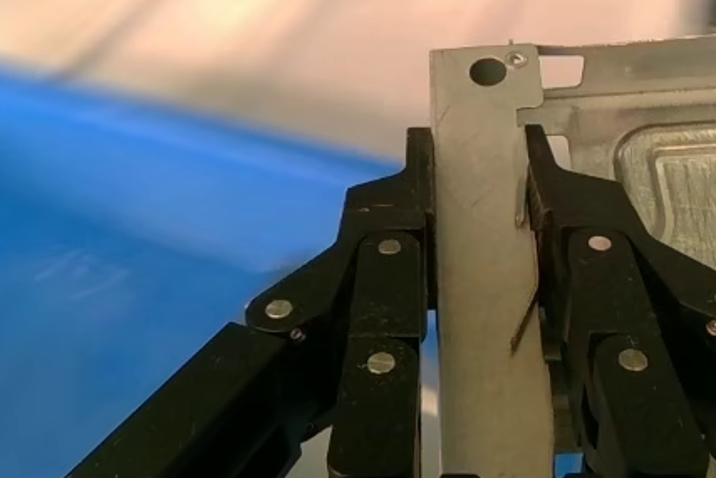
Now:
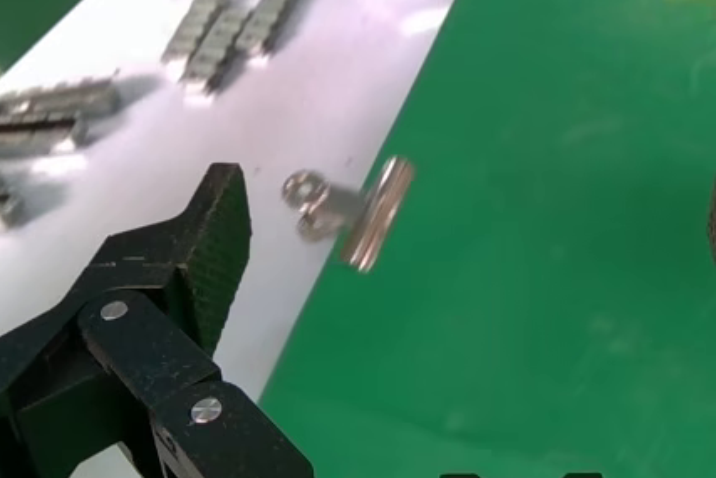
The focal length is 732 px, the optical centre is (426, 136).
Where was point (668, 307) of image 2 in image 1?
out of view
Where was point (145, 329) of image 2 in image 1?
on the gripper
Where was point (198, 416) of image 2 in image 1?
on the gripper
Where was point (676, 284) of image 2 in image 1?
out of view
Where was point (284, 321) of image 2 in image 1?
out of view
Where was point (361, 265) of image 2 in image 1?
out of view
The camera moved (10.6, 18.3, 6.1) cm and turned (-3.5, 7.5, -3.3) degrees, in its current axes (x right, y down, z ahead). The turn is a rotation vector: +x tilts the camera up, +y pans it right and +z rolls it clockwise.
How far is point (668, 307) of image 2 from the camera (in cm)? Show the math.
Match in image 1: out of view, so can't triangulate
Depth by eye ≈ 33.5 cm
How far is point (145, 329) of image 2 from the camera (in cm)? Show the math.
Match in image 1: it moves with the camera, so can't triangulate
Depth by eye ≈ 10.2 cm
